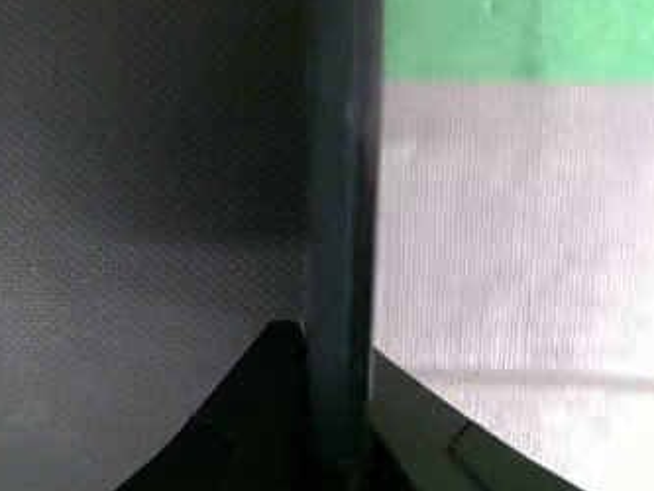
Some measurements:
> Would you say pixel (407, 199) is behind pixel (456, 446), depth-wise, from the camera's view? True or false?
True.
